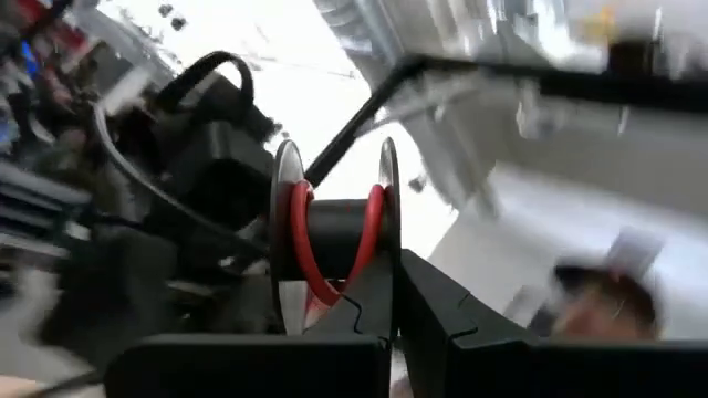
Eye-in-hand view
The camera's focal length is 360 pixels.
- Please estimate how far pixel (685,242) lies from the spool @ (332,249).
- Close to 342.2 centimetres.
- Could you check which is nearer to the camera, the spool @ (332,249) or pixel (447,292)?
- Pixel (447,292) is in front.
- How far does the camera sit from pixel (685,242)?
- Around 255.4 centimetres.
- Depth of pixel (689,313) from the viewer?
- It's about 236.4 centimetres away.
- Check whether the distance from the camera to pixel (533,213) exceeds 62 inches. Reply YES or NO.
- YES
